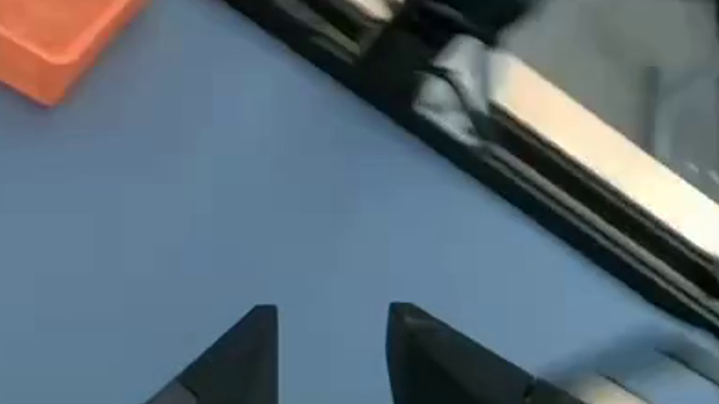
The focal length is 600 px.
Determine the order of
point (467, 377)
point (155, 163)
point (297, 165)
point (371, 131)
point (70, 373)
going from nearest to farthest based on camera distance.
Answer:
point (467, 377), point (70, 373), point (155, 163), point (297, 165), point (371, 131)

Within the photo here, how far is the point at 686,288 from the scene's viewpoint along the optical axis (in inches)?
20.92

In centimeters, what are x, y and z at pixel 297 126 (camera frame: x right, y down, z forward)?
(-4.7, -5.5, 43.6)

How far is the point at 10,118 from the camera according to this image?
326mm

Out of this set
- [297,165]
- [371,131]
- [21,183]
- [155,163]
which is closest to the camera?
[21,183]

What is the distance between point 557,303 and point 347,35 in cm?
26.2

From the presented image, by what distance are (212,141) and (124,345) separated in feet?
0.501

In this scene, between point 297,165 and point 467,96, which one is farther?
point 467,96

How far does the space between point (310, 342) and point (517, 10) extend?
251 millimetres

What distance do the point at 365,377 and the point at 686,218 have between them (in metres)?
0.417

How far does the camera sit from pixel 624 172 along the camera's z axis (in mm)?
613

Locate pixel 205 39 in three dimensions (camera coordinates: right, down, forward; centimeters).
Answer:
(-11.5, -12.1, 43.6)

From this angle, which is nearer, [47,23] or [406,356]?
[406,356]

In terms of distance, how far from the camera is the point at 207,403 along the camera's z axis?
0.065 metres

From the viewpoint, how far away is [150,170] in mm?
354

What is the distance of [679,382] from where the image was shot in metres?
0.485

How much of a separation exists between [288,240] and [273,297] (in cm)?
4.2

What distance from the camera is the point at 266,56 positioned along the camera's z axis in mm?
458

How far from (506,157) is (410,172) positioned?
9.0cm

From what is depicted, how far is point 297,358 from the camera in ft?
1.111

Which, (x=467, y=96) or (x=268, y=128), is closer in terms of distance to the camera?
(x=268, y=128)

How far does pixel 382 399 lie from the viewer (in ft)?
1.158

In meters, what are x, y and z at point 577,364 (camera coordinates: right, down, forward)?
(0.154, 0.117, 0.448)
